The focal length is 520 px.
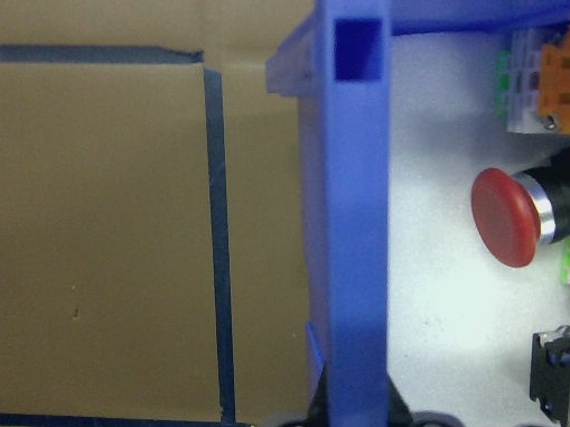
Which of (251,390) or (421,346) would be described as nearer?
(421,346)

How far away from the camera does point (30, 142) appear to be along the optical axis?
31.6cm

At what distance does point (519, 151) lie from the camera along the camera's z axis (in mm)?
193

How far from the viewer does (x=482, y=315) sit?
0.214 metres

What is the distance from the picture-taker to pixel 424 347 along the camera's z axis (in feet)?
0.716

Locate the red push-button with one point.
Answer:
(511, 219)

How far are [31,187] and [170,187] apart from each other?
0.086 m

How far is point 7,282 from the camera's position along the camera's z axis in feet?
1.120

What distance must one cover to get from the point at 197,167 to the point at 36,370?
0.590ft

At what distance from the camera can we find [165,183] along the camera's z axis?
31.3 centimetres

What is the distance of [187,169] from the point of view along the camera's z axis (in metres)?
0.310

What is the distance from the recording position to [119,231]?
0.324m

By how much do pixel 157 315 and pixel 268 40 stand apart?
183mm

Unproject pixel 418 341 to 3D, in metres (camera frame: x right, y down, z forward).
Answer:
(0.056, 0.054, 0.217)

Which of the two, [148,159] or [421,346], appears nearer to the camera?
[421,346]

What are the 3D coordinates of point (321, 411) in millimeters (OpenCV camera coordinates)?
(9, 47, 122)

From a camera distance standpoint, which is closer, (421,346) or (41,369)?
(421,346)

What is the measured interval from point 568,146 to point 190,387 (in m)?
0.270
